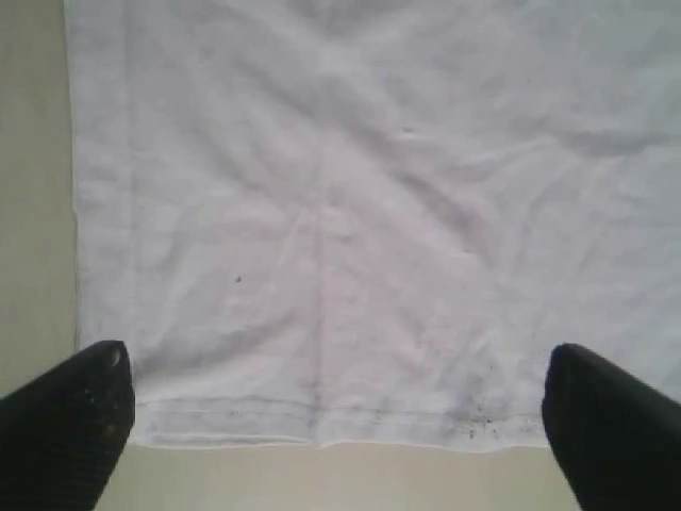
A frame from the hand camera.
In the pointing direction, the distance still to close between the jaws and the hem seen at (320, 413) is 143 mm.
